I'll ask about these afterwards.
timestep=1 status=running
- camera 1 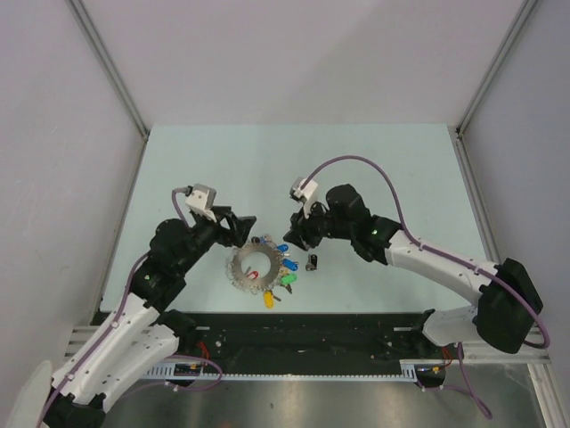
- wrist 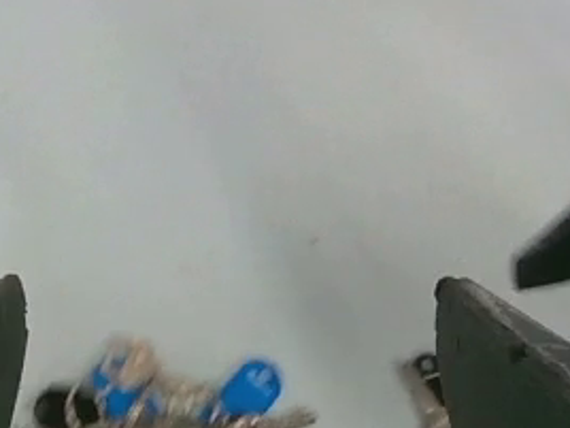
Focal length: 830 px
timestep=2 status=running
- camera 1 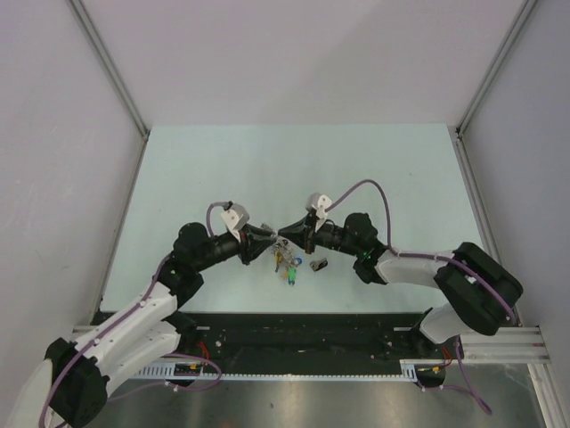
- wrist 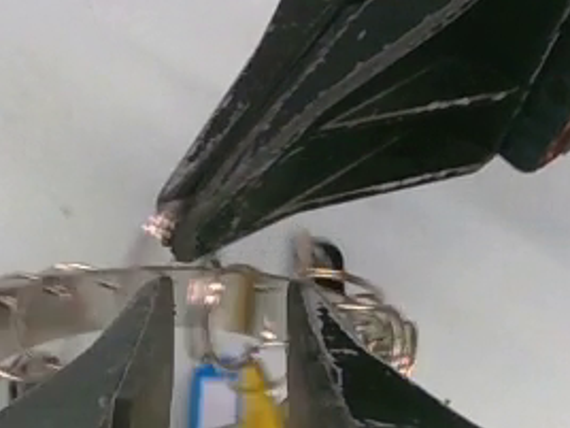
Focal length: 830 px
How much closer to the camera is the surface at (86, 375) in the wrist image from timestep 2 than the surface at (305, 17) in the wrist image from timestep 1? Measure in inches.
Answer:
17.1
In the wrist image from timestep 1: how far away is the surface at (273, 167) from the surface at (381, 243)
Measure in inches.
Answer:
2.9
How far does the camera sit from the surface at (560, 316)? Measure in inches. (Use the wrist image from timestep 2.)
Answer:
15.6
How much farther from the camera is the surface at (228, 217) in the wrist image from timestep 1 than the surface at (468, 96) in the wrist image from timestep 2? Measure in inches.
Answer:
10.0
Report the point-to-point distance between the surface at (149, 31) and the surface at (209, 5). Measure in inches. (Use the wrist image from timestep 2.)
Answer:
1.6
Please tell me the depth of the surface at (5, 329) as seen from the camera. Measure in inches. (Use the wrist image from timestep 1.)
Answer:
5.3
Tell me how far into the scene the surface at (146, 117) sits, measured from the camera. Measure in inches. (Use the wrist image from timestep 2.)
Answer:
16.3
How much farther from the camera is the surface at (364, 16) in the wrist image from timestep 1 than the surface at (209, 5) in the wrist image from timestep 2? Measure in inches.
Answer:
3.3
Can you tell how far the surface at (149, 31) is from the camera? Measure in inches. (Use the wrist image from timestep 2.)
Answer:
17.6
